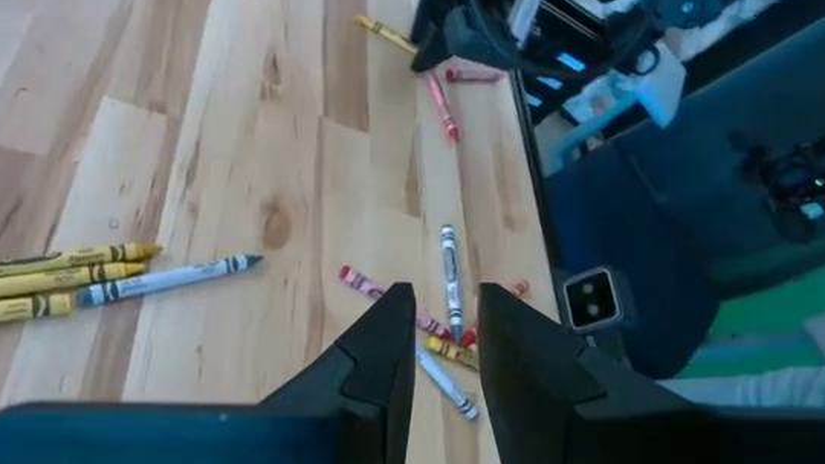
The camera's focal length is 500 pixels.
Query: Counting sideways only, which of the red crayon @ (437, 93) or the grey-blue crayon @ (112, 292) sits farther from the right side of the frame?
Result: The grey-blue crayon
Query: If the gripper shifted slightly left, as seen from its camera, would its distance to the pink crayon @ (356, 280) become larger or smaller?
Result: Smaller
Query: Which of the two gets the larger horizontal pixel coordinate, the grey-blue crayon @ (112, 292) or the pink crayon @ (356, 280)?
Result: The pink crayon
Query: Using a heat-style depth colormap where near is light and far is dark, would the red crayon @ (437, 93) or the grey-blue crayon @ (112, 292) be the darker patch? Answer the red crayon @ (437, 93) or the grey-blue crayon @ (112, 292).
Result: The red crayon
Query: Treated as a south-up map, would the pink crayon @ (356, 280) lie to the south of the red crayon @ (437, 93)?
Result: No
